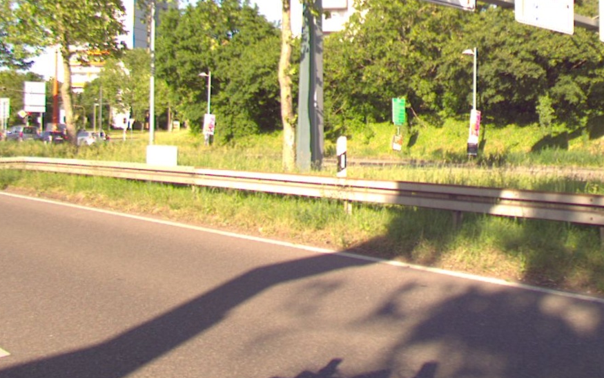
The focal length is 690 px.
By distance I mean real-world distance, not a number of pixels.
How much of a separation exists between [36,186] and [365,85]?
37.8 m

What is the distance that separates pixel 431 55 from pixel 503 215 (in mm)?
36451

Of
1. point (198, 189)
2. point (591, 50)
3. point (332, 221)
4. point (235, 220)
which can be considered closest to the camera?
point (332, 221)

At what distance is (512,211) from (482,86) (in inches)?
1476

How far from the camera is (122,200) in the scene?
517 inches

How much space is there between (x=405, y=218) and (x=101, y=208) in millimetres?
6434

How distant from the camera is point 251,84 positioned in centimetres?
5505

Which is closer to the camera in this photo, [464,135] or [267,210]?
[267,210]

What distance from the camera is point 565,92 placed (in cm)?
3524

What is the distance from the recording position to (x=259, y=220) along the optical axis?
10.1m

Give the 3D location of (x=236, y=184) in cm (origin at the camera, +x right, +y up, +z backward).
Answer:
(-102, 10, -1170)

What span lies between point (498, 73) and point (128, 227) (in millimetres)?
29897

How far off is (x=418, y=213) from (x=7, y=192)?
432 inches

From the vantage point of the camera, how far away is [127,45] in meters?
25.1

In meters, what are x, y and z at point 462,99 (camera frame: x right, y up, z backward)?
(11.00, 5.87, -45.85)

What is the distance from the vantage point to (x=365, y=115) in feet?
168

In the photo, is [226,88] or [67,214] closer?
[67,214]

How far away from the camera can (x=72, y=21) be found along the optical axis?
23299mm

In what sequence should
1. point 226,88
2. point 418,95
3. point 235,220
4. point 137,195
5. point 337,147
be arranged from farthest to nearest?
1. point 226,88
2. point 418,95
3. point 137,195
4. point 235,220
5. point 337,147

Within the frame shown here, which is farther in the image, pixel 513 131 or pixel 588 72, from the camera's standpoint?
pixel 513 131

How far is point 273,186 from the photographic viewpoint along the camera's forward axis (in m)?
10.6

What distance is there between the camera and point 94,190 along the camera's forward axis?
1444 centimetres

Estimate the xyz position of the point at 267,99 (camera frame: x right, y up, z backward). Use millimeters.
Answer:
(-2891, 7695, -62151)
